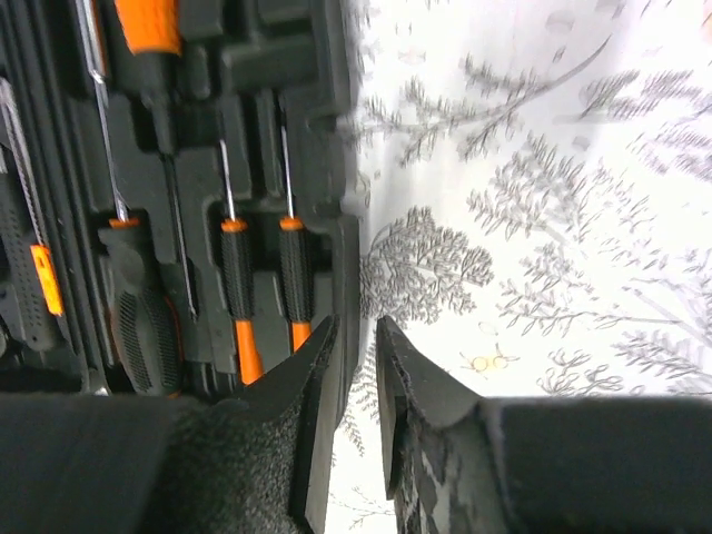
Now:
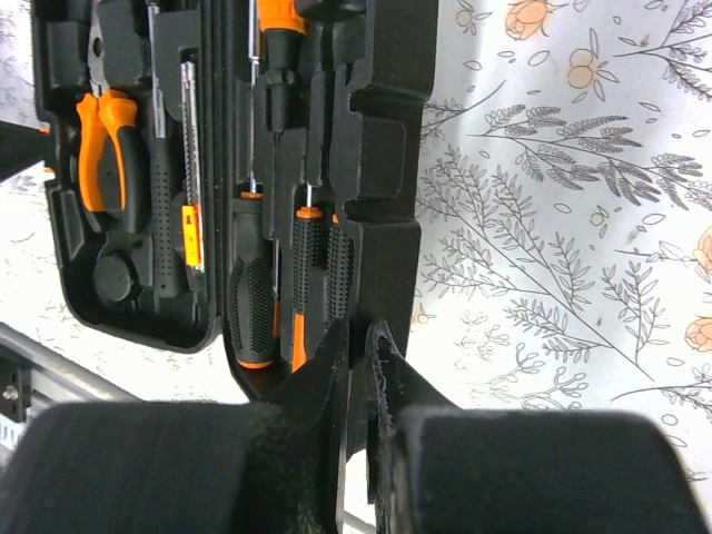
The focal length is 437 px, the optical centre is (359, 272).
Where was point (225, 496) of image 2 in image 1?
on the gripper
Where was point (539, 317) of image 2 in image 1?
[662, 353]
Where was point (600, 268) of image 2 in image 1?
out of view
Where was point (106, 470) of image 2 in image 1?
on the gripper
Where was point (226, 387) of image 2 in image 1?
hidden
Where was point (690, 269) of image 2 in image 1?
out of view
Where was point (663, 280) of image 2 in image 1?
out of view
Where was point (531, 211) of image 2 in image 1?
[649, 216]
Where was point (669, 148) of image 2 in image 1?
out of view
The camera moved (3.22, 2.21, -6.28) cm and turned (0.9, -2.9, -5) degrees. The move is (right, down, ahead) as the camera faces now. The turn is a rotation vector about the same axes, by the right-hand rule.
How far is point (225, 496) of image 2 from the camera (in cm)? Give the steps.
Match in image 1: it moves with the camera, so can't triangulate
Estimated depth ≈ 3.0 cm
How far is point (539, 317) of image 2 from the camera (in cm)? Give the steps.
Match in image 1: (662, 353)
Lens distortion: small
Corrected for the turn = (662, 353) rotated by (-0.9, 2.9, 5) degrees = (688, 391)
Parallax in x = 688 − 539 = 149 px
Pixels from centre = 688 − 359 = 329 px
Depth = (focal length × move right − pixels from centre × move ahead) / parallax = (437 × 3.22 − 329 × (-6.28)) / 149 = (1407.14 − (-2066.12)) / 149 = 3473.26 / 149 = 23.3 cm
